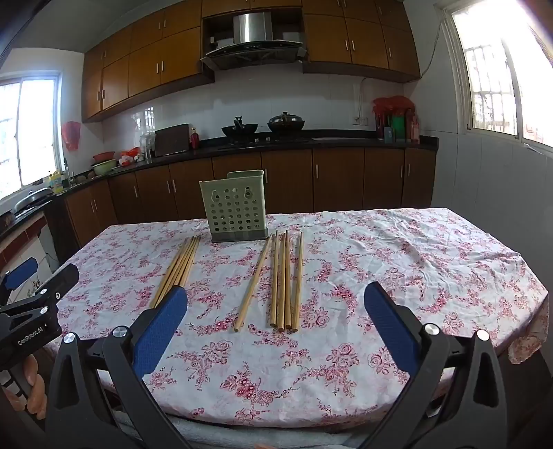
Relative to the camera, the point at (337, 368) sits at a depth of 0.6 ft.
The point at (333, 105) has a depth from the camera of 6.0 ft.
From the viewpoint of this photo, the point at (367, 283) is 1.0 ft away.
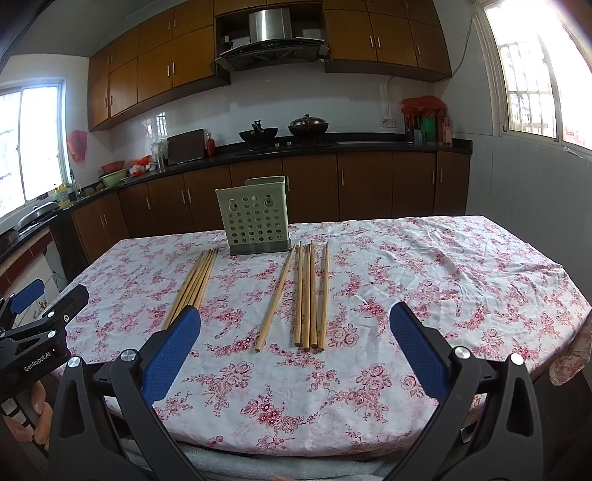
Relative to the camera, the point at (345, 249) sits at a depth of 1.5 ft.
The point at (362, 346) has a depth from the camera of 0.8 ft.
From the viewpoint of this photo, the point at (196, 368) is 0.7 ft away.
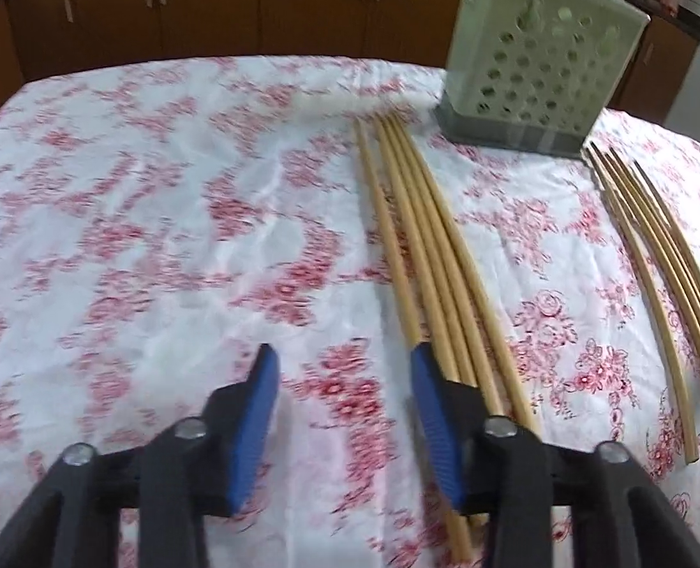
Relative to the camera, the point at (628, 218) sits at a depth of 0.8 ft.
The point at (524, 226) has a depth from the camera of 0.7 ft.
From the viewpoint of this photo, the point at (498, 303) is 0.6 ft away.
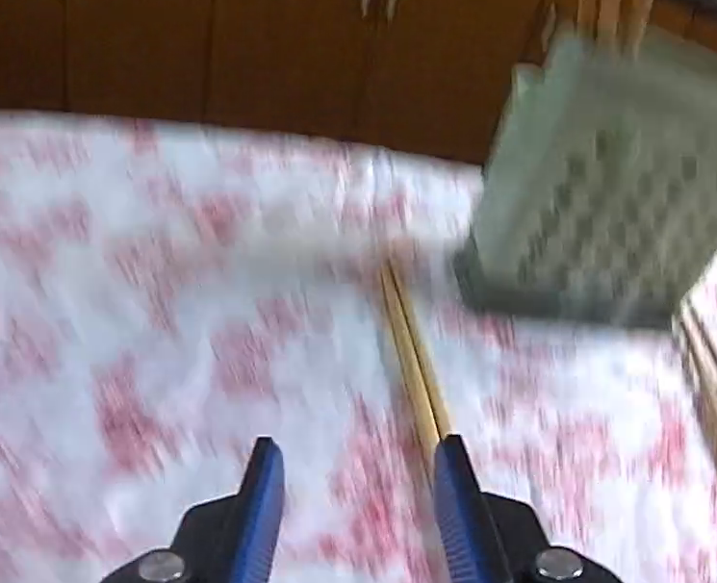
Relative to the camera, the point at (5, 442) sits at a depth of 0.6 ft.
The point at (1, 534) has a depth from the camera of 0.5 ft.
From the viewpoint of this photo, the point at (72, 159) is 1.1 ft away.
